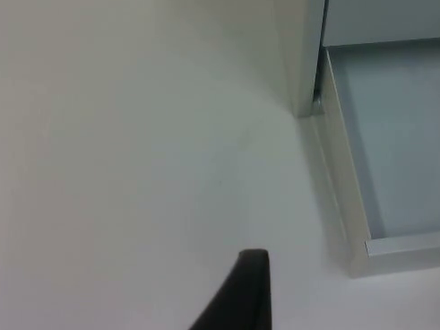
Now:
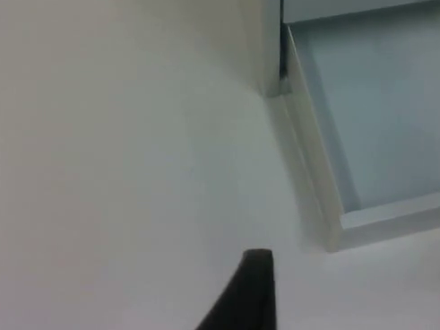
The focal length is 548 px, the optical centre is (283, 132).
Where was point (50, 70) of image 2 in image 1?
[90, 74]
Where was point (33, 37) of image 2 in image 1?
[76, 41]
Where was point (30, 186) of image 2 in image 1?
[61, 185]
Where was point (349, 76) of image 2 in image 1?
[382, 103]
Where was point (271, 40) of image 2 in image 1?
[308, 62]
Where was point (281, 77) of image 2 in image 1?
[315, 98]
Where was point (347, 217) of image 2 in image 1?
[373, 244]
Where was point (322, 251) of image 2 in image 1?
[343, 276]
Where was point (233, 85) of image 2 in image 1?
[266, 103]
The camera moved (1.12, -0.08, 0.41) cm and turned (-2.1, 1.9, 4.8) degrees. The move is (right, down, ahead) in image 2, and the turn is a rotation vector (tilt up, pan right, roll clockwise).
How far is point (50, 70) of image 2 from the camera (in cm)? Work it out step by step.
Same point in image 1: (90, 74)
Lens distortion: small
Without the rotation = (90, 74) rotated by (2.1, -1.9, -4.8) degrees = (63, 70)
Disparity in x = 63 - 50 = 13 px
Pixels from centre = 63 - 283 = -220 px
Depth = (focal length * move right - pixels from centre * move ahead) / disparity = (548 * 1.12 - (-220) * 0.41) / 13 = (613.76 - (-90.2)) / 13 = 703.96 / 13 = 54.2 cm
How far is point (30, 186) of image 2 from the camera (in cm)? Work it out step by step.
Same point in image 1: (61, 185)
Lens distortion: small
Without the rotation = (61, 185) rotated by (2.1, -1.9, -4.8) degrees = (45, 185)
Disparity in x = 45 - 30 = 15 px
Pixels from centre = 45 - 283 = -238 px
Depth = (focal length * move right - pixels from centre * move ahead) / disparity = (548 * 1.12 - (-238) * 0.41) / 15 = (613.76 - (-97.58)) / 15 = 711.34 / 15 = 47.4 cm
